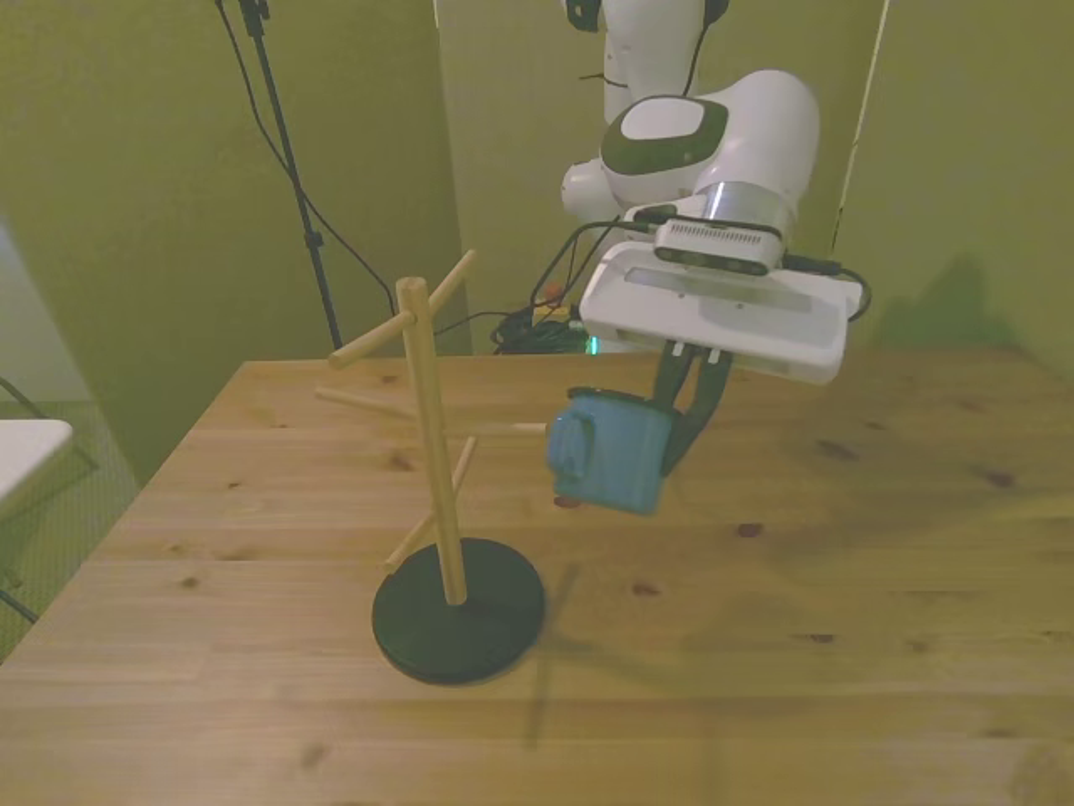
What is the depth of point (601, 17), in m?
0.83
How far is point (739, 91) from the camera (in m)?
0.55
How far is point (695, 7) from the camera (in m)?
0.66
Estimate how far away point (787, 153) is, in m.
0.52
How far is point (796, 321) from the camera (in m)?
0.48
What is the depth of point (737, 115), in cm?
53.6
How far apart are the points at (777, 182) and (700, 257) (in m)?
0.08
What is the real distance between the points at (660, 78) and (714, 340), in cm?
35.3
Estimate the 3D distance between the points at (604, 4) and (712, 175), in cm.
28.2
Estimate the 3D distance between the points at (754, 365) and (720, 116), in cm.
20.4
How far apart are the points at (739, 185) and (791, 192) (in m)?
0.05
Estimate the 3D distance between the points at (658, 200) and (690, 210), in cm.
6.2
